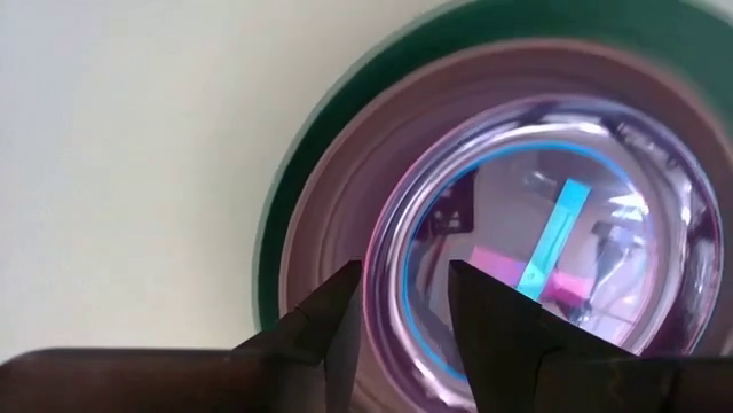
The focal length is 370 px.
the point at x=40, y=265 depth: 16 cm.
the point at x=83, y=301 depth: 17 cm.
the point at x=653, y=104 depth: 14 cm.
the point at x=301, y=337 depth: 6 cm.
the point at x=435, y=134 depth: 14 cm.
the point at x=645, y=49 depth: 13 cm.
